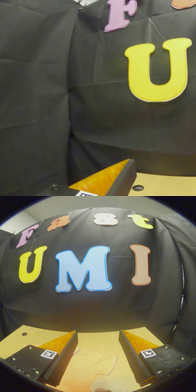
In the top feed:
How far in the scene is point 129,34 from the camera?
0.878 metres

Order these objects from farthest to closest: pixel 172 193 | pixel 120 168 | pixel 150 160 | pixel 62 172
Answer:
pixel 62 172 > pixel 150 160 > pixel 172 193 > pixel 120 168

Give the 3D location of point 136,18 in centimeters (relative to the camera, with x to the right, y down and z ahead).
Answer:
(20.5, -64.6, 87.1)

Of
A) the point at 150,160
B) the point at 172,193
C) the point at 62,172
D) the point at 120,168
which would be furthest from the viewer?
the point at 62,172

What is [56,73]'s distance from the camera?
1.173m

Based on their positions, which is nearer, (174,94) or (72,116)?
(174,94)

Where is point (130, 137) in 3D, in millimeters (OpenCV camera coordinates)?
(176, 254, 785)

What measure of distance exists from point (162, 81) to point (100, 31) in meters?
0.725

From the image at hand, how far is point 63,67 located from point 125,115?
768 mm

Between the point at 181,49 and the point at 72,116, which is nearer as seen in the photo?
the point at 181,49

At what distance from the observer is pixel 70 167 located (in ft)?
3.390

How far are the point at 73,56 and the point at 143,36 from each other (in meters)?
0.664

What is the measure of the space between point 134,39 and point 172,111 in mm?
570

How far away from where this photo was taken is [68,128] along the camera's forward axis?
1.160 meters

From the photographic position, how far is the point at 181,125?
0.591m

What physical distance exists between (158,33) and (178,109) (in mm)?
528

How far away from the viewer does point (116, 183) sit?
0.328 ft

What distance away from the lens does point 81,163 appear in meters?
1.096

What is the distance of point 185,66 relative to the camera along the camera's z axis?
1.964 ft

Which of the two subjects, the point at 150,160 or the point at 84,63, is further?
the point at 84,63

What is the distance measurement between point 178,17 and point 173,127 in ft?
2.440

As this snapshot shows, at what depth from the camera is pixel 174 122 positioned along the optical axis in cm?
61.9

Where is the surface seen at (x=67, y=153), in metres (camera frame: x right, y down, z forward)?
(-0.283, 0.468, 1.071)
